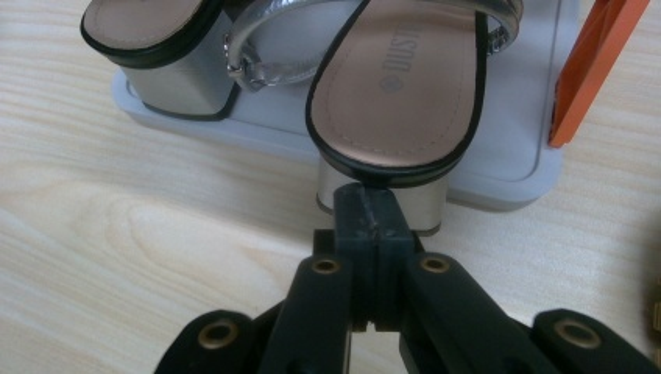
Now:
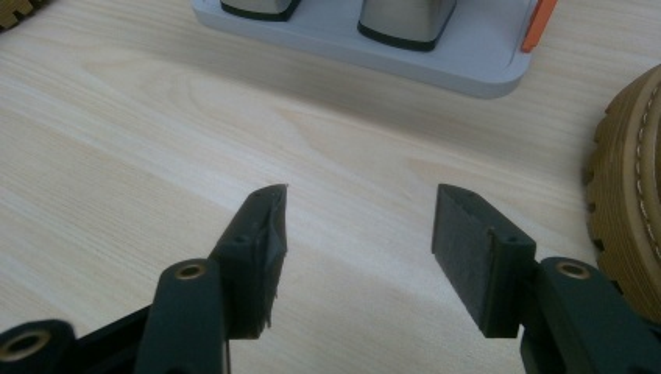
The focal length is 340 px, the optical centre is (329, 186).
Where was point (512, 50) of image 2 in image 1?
[536, 143]
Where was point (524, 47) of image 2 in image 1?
[553, 143]
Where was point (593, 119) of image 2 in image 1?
[650, 232]
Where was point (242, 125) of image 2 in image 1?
[203, 277]
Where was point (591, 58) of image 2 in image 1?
[637, 134]
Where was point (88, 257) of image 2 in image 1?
out of view
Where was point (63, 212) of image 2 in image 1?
out of view
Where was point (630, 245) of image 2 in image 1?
out of view
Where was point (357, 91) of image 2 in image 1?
hidden
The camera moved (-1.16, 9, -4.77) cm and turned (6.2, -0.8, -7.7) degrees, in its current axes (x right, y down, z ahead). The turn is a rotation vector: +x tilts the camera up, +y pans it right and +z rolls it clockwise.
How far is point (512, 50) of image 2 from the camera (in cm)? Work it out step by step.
Same point in image 1: (536, 143)
Lens distortion: small
Corrected for the turn = (536, 143) rotated by (-6.2, 0.8, 7.7) degrees = (543, 208)
Parallax in y = 208 - 50 = 158 px
Pixels from centre = 208 - 186 = 22 px
Depth = (focal length * move down - pixels from centre * move ahead) / parallax = (340 * 9 - 22 * (-4.77)) / 158 = (3060 - (-104.94)) / 158 = 3164.94 / 158 = 20.0 cm
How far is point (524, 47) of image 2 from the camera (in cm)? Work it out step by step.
Same point in image 1: (553, 143)
Lens distortion: small
Corrected for the turn = (553, 143) rotated by (-6.2, 0.8, 7.7) degrees = (560, 211)
Parallax in y = 211 - 47 = 164 px
Pixels from centre = 211 - 186 = 25 px
Depth = (focal length * move down - pixels from centre * move ahead) / parallax = (340 * 9 - 25 * (-4.77)) / 164 = (3060 - (-119.25)) / 164 = 3179.25 / 164 = 19.4 cm
